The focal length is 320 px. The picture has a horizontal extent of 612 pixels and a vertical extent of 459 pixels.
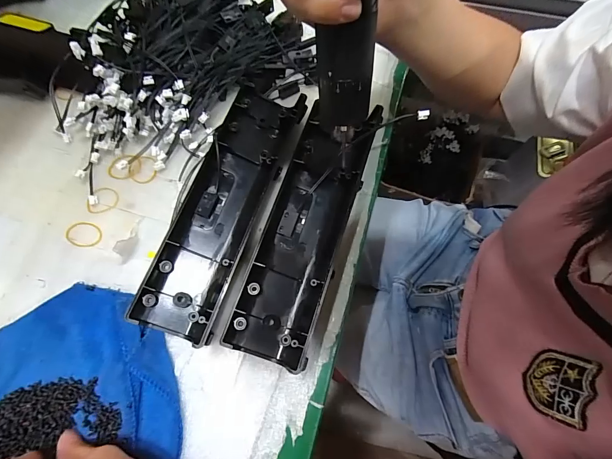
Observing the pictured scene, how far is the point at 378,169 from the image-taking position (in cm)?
32.7

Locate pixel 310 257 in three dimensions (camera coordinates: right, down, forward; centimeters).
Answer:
(0.4, 2.5, 28.9)

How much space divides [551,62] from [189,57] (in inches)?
13.23

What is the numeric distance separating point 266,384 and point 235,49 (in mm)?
334

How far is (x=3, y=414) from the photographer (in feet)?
0.810

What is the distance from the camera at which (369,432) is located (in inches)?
37.24

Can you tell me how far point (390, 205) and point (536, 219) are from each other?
0.818ft

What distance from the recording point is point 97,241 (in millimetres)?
304

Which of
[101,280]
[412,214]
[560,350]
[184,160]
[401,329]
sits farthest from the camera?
[412,214]

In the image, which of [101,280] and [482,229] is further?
[482,229]

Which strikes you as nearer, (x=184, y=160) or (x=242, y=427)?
(x=242, y=427)

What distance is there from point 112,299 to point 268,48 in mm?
301

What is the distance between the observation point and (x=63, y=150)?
34.0 cm

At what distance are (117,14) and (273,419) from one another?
459 millimetres

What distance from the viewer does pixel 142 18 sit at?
35.0 centimetres

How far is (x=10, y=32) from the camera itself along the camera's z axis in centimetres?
35.1

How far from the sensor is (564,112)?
0.841 feet

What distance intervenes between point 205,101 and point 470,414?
44.7 centimetres

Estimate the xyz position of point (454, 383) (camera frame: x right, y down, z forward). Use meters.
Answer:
(0.169, 0.175, 0.364)

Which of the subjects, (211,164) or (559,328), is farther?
(211,164)

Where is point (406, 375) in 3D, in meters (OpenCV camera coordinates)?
(0.127, 0.183, 0.402)

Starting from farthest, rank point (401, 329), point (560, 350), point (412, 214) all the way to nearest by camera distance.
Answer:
point (412, 214)
point (401, 329)
point (560, 350)

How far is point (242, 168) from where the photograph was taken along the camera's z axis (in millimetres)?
318
